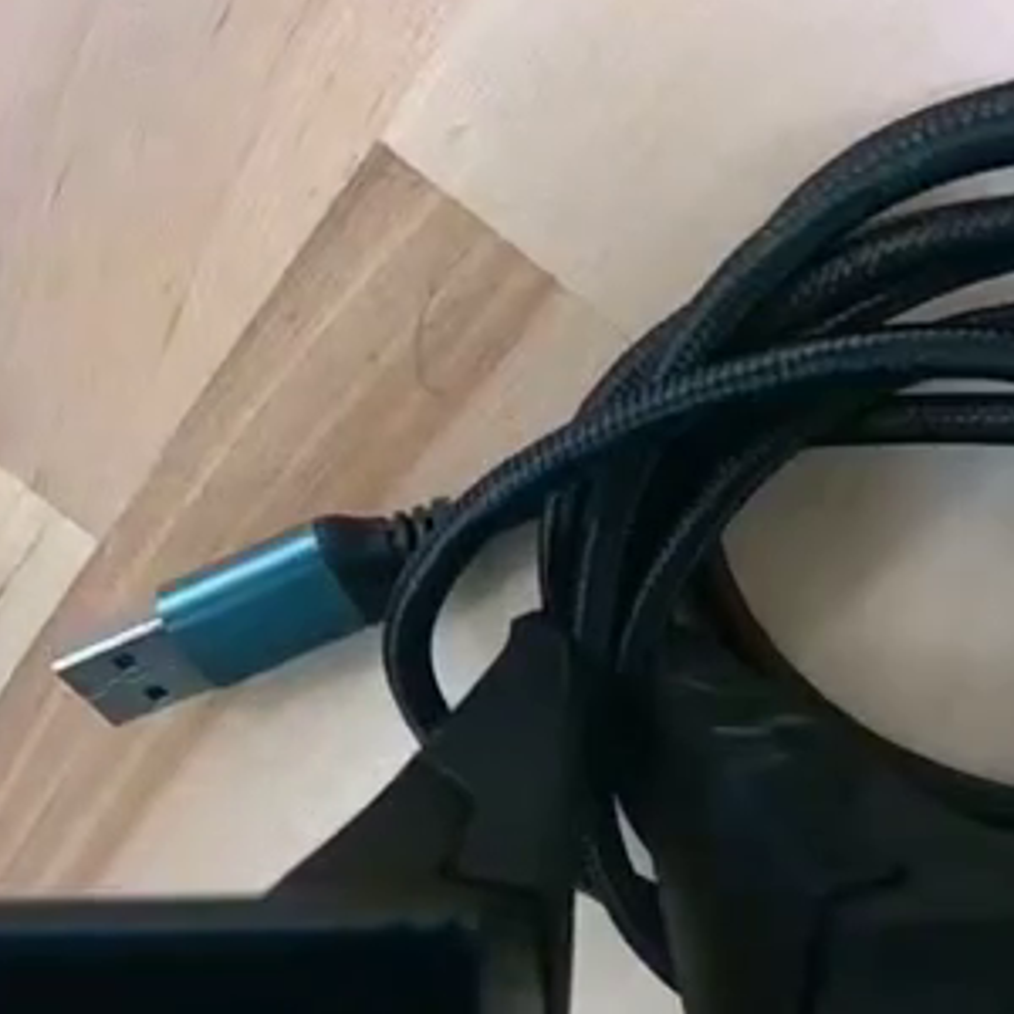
Please work out how wide the blue USB plug is.
Answer:
roughly 1.2 cm
What depth does the camera see the blue USB plug at?
Answer:
roughly 10.8 cm
